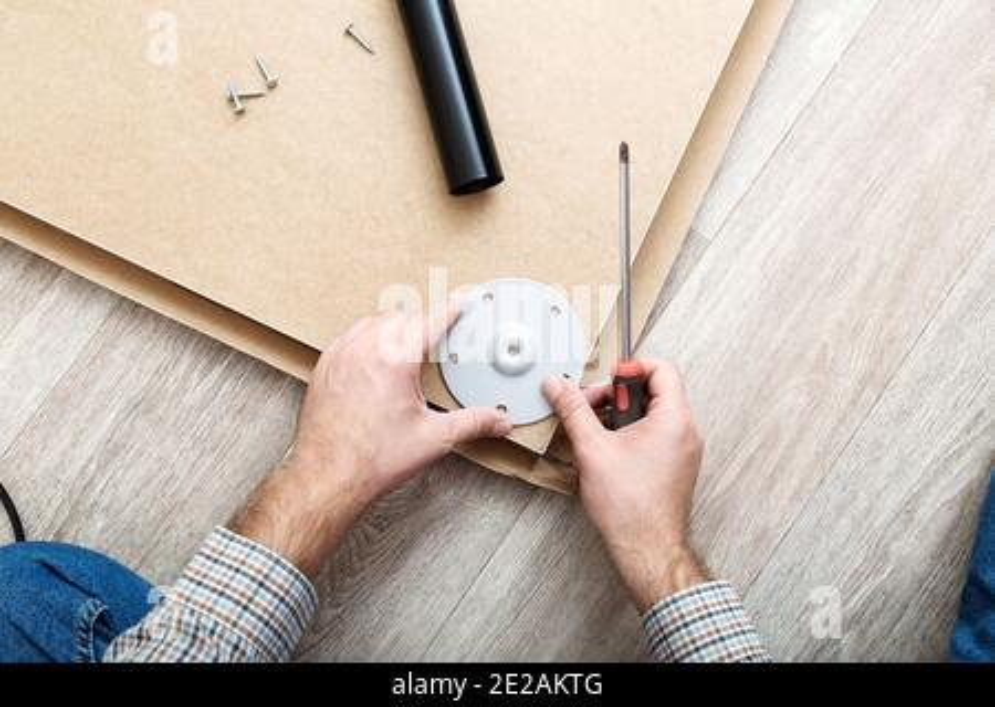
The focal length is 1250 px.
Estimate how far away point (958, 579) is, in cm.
92.7
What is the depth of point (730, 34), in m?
0.885
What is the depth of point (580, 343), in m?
0.896
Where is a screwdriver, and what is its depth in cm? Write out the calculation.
Pixel: (626, 363)
Opposite edges: (624, 144), (629, 425)
Apparent size = √((629 - 624)² + (425 - 144)²) = 281 px
Actual size ≈ 19.5 cm
Depth = focal length · actual size / apparent size = 1250 · 19.5 / 281 = 86.7 cm
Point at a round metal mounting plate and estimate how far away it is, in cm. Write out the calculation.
Pixel: (511, 347)
Opposite edges: (449, 392), (569, 305)
Apparent size = √((569 - 449)² + (392 - 305)²) = 148 px
Actual size ≈ 10.5 cm
Depth = focal length · actual size / apparent size = 1250 · 10.5 / 148 = 88.7 cm
